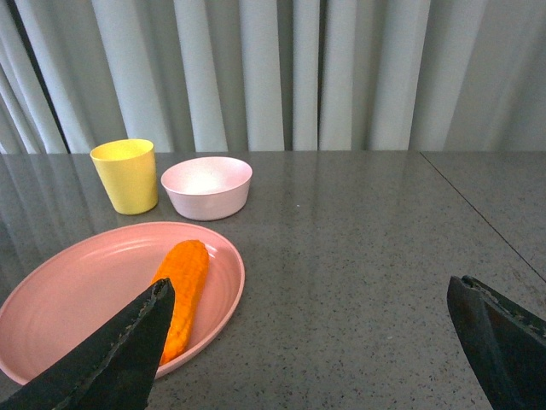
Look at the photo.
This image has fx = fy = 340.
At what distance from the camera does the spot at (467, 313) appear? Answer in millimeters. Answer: 91
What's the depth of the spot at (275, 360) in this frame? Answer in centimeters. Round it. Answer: 26
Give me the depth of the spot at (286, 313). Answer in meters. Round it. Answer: 0.30
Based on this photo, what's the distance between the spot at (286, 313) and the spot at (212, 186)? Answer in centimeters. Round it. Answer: 27
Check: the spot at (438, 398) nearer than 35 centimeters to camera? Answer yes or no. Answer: yes
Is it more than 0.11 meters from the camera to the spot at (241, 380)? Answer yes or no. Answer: yes
